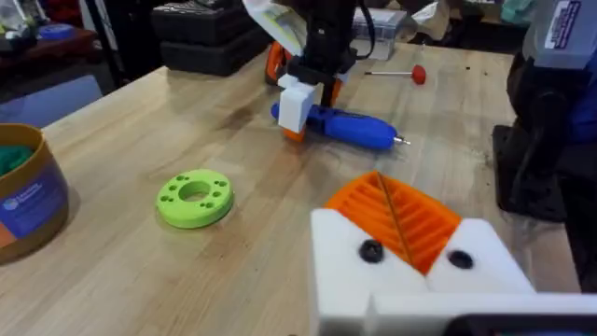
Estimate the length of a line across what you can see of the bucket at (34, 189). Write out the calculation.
Physical span ≈ 13.5 cm
Edge pixels: (34, 128), (34, 250)
Apparent span = 250 - 128 = 122 px
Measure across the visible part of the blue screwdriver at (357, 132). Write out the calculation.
Physical span ≈ 4.3 cm
Edge pixels: (355, 144), (362, 115)
Apparent span = √((362 - 355)² + (144 - 115)²) = 30 px
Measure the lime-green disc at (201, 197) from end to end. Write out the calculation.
Physical span ≈ 8.4 cm
Edge pixels: (158, 209), (231, 189)
Apparent span = √((231 - 158)² + (209 - 189)²) = 76 px
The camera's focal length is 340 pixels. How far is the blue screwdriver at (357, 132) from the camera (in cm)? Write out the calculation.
Depth = focal length · physical span / apparent span = 340 · 4.3 / 30 = 48.7 cm
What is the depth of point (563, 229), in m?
0.379
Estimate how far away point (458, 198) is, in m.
0.419
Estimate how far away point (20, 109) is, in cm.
127.4
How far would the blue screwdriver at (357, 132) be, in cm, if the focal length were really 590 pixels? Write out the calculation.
Depth = focal length · physical span / apparent span = 590 · 4.3 / 30 = 84.6 cm
